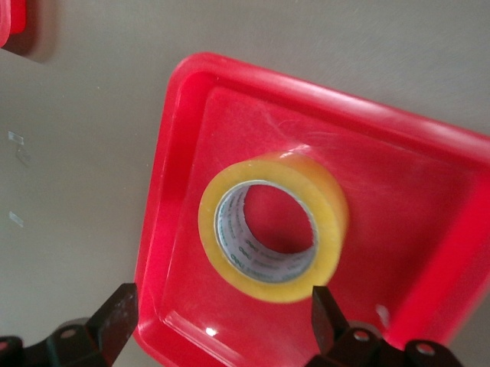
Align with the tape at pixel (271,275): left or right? To bring the tool in line with the tape at pixel (271,275), nudge it right.
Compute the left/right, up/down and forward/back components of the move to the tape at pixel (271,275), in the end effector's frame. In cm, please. Measured from the fingertips in the gripper's own frame, the tape at pixel (271,275) lies 3.1 centimeters to the right, 2.2 centimeters down and 7.2 centimeters forward.
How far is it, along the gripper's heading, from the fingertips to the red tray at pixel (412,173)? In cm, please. Counting only the direction the gripper points, the red tray at pixel (412,173) is ahead of the jaw tips by 5.2 centimeters.
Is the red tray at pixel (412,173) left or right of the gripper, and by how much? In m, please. The lateral offset of the red tray at pixel (412,173) from the gripper fingertips is 0.129 meters to the right.
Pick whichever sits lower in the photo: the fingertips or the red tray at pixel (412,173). In the photo, the fingertips appear lower than the red tray at pixel (412,173).
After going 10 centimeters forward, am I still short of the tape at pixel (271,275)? No.
